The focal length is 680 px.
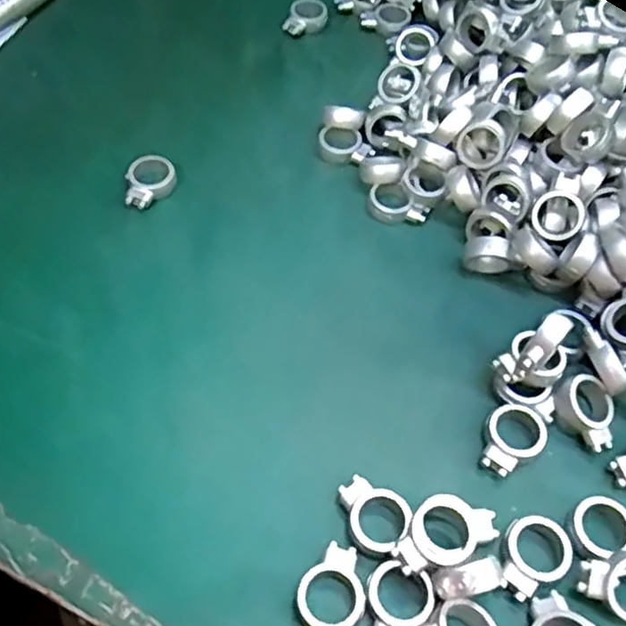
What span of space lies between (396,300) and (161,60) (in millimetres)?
234

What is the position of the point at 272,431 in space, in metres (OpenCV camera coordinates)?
(-0.019, 0.054, 0.307)

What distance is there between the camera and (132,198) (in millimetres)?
368

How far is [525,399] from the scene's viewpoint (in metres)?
0.312

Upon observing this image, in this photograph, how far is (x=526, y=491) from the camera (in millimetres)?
296

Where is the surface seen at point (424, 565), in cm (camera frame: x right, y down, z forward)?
(4.3, 9.8, 26.3)

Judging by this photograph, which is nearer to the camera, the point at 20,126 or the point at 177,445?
the point at 177,445

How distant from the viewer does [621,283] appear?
1.082ft

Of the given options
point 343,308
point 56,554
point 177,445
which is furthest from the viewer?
point 343,308

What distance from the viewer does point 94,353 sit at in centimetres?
32.4

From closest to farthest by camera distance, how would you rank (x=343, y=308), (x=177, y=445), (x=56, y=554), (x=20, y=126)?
(x=56, y=554) → (x=177, y=445) → (x=343, y=308) → (x=20, y=126)

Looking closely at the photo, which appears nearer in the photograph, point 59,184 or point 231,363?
point 231,363

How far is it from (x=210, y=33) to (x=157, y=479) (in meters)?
0.316

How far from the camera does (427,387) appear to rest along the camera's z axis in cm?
32.6

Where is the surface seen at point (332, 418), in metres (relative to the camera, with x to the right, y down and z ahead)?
(0.009, 0.049, 0.314)

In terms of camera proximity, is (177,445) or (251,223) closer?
(177,445)

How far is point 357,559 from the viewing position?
273 mm

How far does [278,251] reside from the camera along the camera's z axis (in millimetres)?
364

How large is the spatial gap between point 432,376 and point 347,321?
1.98 inches

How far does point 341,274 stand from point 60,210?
0.156 meters

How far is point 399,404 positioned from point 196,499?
10.3 cm

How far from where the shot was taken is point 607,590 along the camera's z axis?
0.264 m

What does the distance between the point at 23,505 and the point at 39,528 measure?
1.4cm
